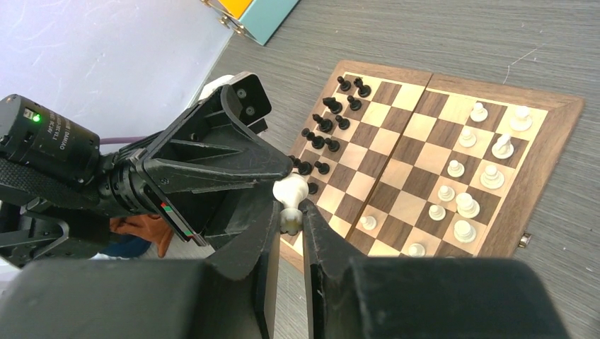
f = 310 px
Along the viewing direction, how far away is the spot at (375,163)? roughly 36.8 centimeters
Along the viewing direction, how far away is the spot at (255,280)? roughly 6.3 centimeters
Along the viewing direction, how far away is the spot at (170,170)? roughly 16.5 centimeters
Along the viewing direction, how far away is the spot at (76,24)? roughly 55.5 centimeters
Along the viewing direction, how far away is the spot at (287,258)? roughly 39.2 centimeters
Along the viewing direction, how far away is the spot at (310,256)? roughly 8.4 centimeters
